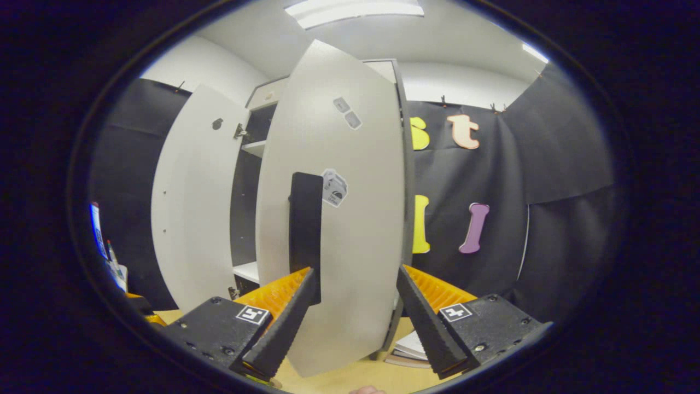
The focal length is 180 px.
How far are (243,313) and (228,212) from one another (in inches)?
18.80

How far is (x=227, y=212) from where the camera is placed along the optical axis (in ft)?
1.382

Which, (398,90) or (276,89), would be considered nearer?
(398,90)

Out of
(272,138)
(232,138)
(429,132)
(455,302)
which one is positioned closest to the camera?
(455,302)

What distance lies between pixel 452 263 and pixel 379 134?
30.57 inches

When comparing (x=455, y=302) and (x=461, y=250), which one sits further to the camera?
(x=461, y=250)

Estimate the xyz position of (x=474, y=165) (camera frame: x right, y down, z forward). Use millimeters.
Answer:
(631, -203, 715)

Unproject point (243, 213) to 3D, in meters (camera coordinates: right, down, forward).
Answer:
(-0.350, 0.048, 0.492)

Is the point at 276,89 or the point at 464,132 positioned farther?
the point at 464,132

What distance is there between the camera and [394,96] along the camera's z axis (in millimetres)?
341

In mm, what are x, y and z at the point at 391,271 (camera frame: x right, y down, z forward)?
(79, 155, 306)

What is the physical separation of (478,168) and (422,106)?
0.530 meters

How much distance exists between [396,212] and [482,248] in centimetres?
72.2

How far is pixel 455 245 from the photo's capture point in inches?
27.93

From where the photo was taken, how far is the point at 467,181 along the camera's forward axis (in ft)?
2.362

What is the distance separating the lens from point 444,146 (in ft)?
2.562

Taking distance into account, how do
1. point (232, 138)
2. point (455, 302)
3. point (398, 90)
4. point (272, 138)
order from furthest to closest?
1. point (232, 138)
2. point (398, 90)
3. point (272, 138)
4. point (455, 302)

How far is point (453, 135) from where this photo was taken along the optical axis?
0.773 metres

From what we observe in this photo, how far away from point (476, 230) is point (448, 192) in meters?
0.257

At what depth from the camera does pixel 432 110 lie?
846 millimetres

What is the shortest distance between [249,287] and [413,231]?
0.603 metres

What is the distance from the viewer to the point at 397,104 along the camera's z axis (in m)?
0.345

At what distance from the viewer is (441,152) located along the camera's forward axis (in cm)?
77.9
